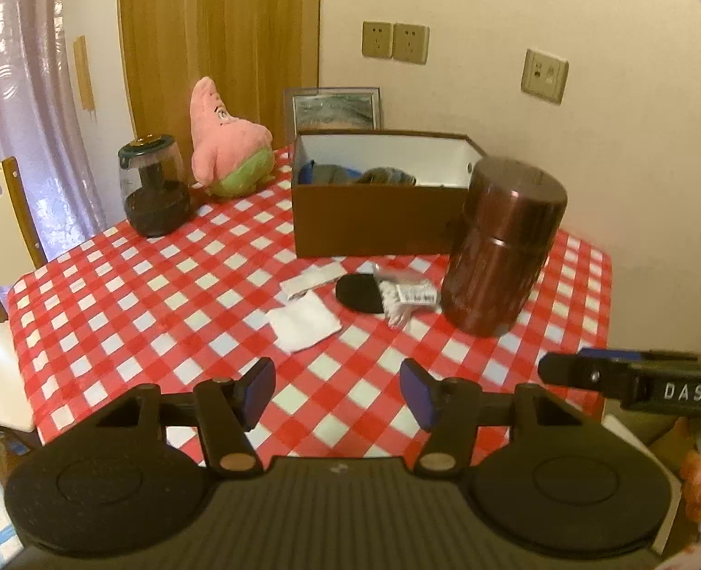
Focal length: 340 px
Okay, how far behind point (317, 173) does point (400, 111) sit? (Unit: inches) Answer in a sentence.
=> How much farther point (400, 111) is than point (317, 173) from the camera: 5.7 in.
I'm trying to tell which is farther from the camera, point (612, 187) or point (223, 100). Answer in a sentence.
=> Between point (612, 187) and point (223, 100), the more distant from the lens is point (223, 100).
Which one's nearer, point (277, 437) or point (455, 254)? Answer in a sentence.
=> Between point (455, 254) and point (277, 437), the nearer to the camera turns out to be point (277, 437).
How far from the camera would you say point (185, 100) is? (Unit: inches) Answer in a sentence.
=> The distance between the camera and point (185, 100) comes out to 21.2 in.
